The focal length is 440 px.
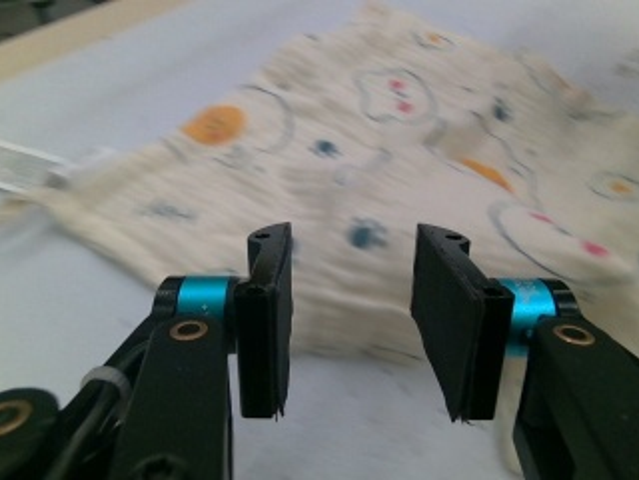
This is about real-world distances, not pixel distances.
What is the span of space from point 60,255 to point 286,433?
5.15 inches

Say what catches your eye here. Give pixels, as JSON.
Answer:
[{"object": "cloth", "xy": [446, 159]}]

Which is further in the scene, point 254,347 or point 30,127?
point 30,127

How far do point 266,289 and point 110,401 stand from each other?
29mm

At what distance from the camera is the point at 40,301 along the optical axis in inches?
7.20

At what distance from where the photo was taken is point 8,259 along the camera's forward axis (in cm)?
19.4

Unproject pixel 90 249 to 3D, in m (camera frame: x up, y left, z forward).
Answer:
(-0.004, 0.107, 0.200)

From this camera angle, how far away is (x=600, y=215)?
0.233m

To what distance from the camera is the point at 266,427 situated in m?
0.159

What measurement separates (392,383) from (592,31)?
1.132ft

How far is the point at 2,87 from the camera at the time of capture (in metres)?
0.266

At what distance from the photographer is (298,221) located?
21.4cm

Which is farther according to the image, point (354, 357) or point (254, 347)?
point (354, 357)

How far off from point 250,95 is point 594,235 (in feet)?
0.695

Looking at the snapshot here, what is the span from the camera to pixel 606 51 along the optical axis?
13.15 inches

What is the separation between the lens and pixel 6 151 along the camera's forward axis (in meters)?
0.234

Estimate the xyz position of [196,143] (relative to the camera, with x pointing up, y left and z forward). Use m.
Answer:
(0.055, 0.070, 0.246)

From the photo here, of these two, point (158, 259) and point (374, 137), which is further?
point (374, 137)
